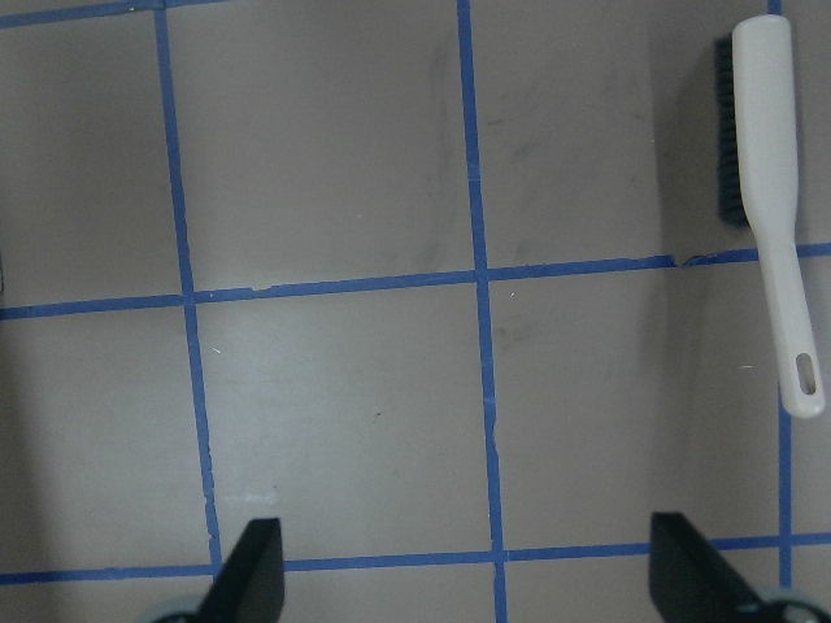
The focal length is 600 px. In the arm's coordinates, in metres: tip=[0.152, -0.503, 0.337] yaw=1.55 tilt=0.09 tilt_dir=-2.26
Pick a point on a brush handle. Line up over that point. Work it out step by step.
Brush handle: pixel (800, 379)
Going straight down, the gripper lands at: (462, 365)
Error right in the picture ≈ 0.226 m
Error up in the picture ≈ 0.000 m
Picture right, in the arm's axes = (cos(yaw), sin(yaw)) = (cos(1.55), sin(1.55)) = (0.021, 1.000)
Picture up, in the arm's axes = (-sin(yaw), cos(yaw)) = (-1.000, 0.021)
Move = error right · picture right + error up · picture up = 0.226 · (0.021, 1.000) + 0.000 · (-1.000, 0.021) = (0.005, 0.226) m
Goal = tip + move = (0.152, -0.503) + (0.005, 0.226) = (0.157, -0.277) m
Length of the move = √(0.005² + 0.226²) = 0.226 m
Lined up before the move (within 0.02 m)? 0.226 ≥ 0.02, so no
